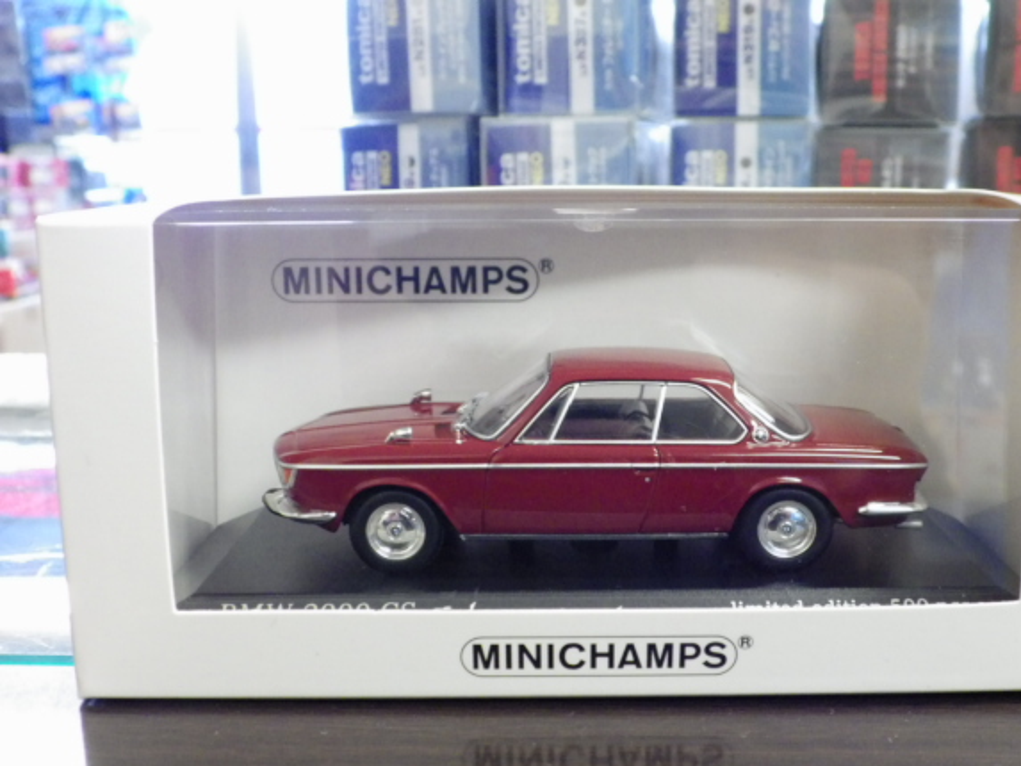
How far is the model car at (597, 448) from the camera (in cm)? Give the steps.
Edge pixels: (275, 469), (927, 460)
Physical span ≈ 10.6 cm
Span in pixels = √((927 − 275)² + (469 − 460)²) = 652 px
Focal length ≈ 1350 px
Distance = focal length × physical span / span in pixels = 1350 × 10.6 / 652 = 21.9 cm
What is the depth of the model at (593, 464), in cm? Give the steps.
Edge pixels: (276, 468), (927, 459)
Physical span ≈ 10.6 cm
Span in pixels = √((927 − 276)² + (468 − 459)²) = 651 px
Distance = focal length × physical span / span in pixels = 1350 × 10.6 / 651 = 22.0 cm
